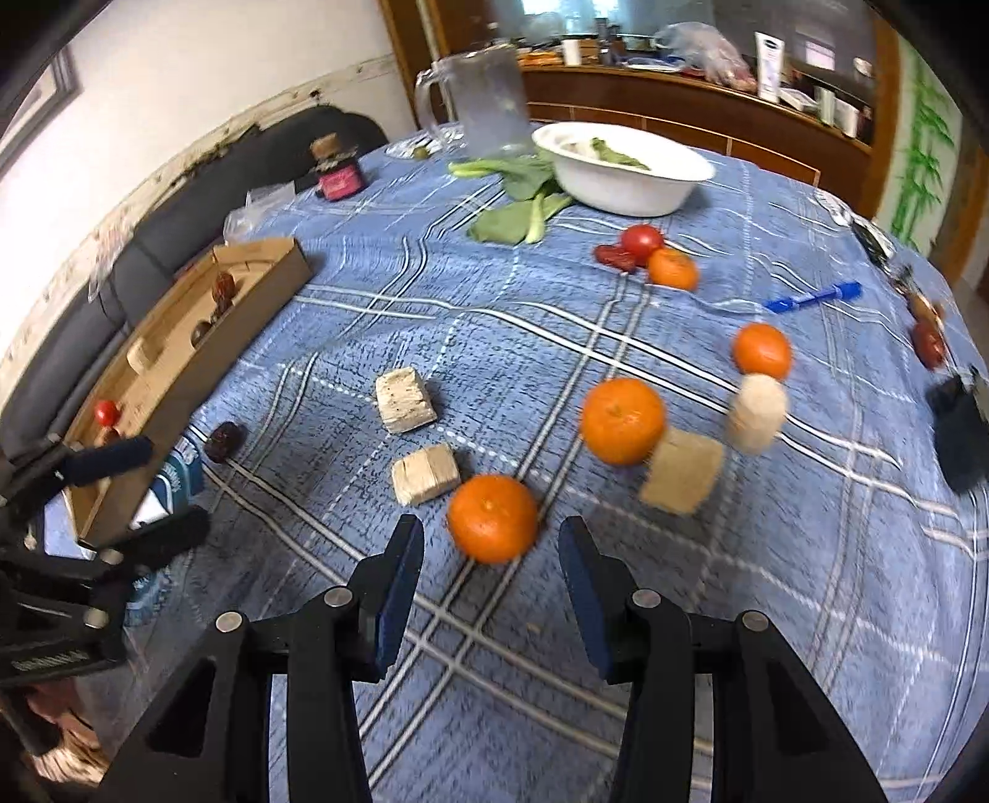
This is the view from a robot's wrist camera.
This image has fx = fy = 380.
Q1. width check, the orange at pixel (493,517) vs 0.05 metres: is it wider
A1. Nope

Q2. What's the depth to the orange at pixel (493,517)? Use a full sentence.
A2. The orange at pixel (493,517) has a depth from the camera of 0.128 metres.

